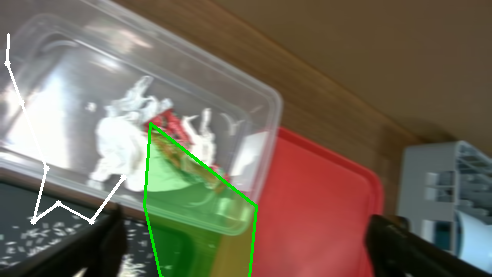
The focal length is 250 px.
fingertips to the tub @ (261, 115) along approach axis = 10 inches
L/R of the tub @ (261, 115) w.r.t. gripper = right
